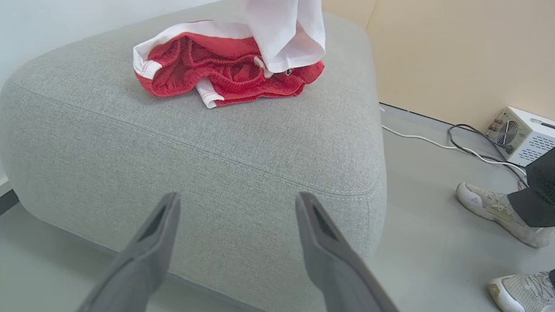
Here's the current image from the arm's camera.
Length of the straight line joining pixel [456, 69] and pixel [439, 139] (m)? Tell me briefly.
The estimated distance from pixel [439, 139] to pixel [456, 69] is 0.319 meters.
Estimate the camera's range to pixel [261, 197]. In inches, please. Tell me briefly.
Pixel [261, 197] is at a depth of 13.0 inches.
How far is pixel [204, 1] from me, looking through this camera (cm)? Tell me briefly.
From the lens, pixel [204, 1] is about 108.9 centimeters away.
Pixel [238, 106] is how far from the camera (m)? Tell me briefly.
The distance from the camera to pixel [238, 106] is 0.375 meters.
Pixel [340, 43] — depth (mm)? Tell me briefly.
From the lens, pixel [340, 43] is about 734 millimeters away.
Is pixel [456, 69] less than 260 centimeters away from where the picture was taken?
yes
